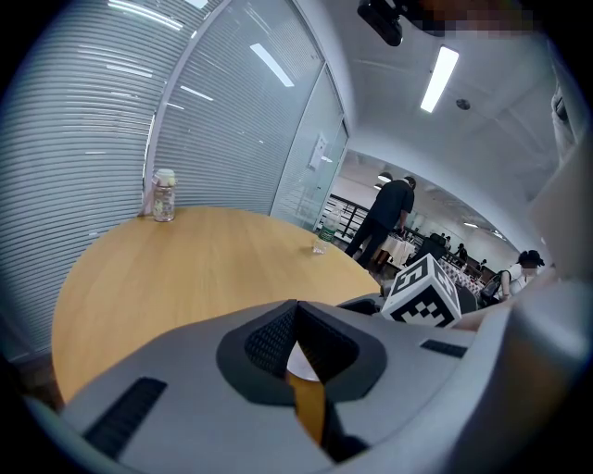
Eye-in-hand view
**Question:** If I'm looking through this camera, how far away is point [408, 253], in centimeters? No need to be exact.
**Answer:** 192 cm

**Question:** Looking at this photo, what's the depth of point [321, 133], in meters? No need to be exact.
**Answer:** 1.55 m

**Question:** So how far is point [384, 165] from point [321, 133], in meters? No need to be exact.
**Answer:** 2.29 m

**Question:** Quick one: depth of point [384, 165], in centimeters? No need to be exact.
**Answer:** 288 cm

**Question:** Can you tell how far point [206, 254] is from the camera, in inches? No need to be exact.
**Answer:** 14 in

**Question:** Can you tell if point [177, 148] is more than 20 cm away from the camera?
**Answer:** yes

